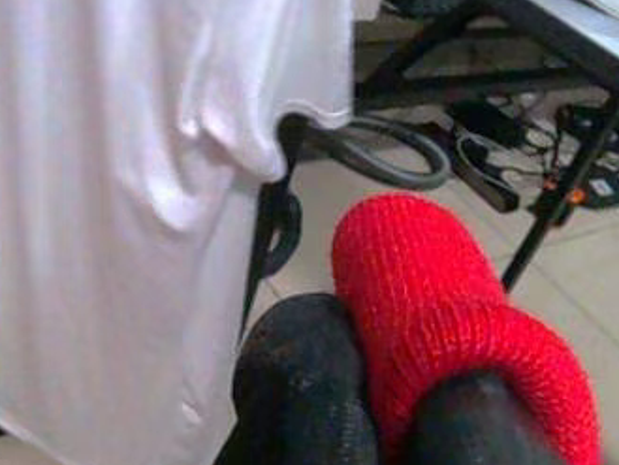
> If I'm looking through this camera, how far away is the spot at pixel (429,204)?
93 millimetres
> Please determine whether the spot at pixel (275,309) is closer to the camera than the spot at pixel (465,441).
No
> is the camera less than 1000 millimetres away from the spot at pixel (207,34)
Yes
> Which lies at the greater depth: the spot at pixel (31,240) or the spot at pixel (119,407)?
The spot at pixel (119,407)
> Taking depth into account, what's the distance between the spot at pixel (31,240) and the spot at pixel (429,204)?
650 millimetres
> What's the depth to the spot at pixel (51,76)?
585 millimetres
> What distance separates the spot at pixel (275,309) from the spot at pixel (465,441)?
33 millimetres
